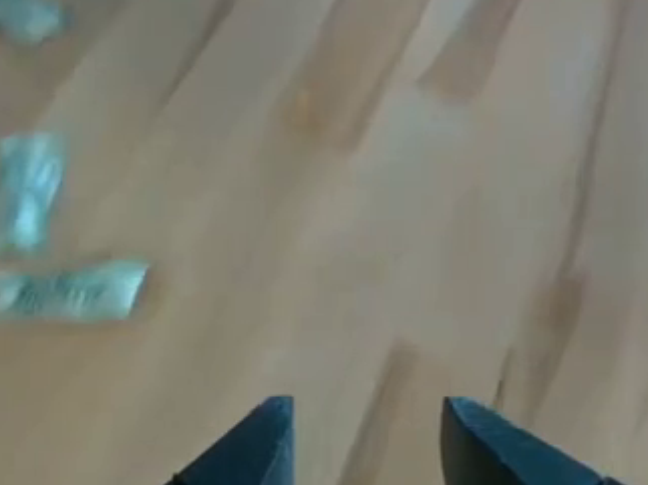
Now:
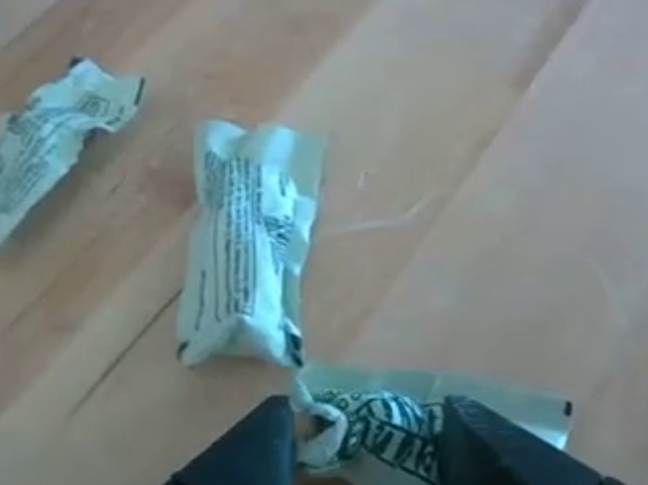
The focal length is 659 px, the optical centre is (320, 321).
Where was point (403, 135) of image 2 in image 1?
[103, 137]
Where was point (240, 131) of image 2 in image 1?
[14, 142]
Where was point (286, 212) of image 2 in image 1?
[41, 181]
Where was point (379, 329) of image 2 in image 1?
[93, 232]
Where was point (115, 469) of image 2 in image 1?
out of view
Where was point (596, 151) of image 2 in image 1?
[199, 139]
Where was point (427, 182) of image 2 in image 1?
[115, 160]
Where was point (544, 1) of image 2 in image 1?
[179, 57]
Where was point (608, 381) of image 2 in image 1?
[196, 243]
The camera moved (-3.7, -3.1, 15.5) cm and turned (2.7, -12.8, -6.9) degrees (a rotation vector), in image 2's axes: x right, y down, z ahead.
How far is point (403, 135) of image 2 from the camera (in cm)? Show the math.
Same point in image 1: (103, 137)
Lens distortion: small
Without the rotation = (103, 137) rotated by (-2.7, 12.8, 6.9) degrees = (279, 162)
Disparity in x = 279 − 403 = -124 px
Pixels from centre = 279 − 320 = -41 px
Depth = (focal length × move right − pixels from centre × move ahead) ÷ disparity = (659 × (-3.7) − (-41) × 15.5) ÷ (-124) = (-2438.3 − (-635.5)) ÷ (-124) = -1802.8 ÷ (-124) = 14.5 cm
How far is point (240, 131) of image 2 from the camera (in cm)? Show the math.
Same point in image 1: (14, 142)
Lens distortion: small
Without the rotation = (14, 142) rotated by (-2.7, 12.8, 6.9) degrees = (200, 162)
Disparity in x = 200 − 240 = -40 px
Pixels from centre = 200 − 320 = -120 px
Depth = (focal length × move right − pixels from centre × move ahead) ÷ disparity = (659 × (-3.7) − (-120) × 15.5) ÷ (-40) = (-2438.3 − (-1860)) ÷ (-40) = -578.3 ÷ (-40) = 14.5 cm
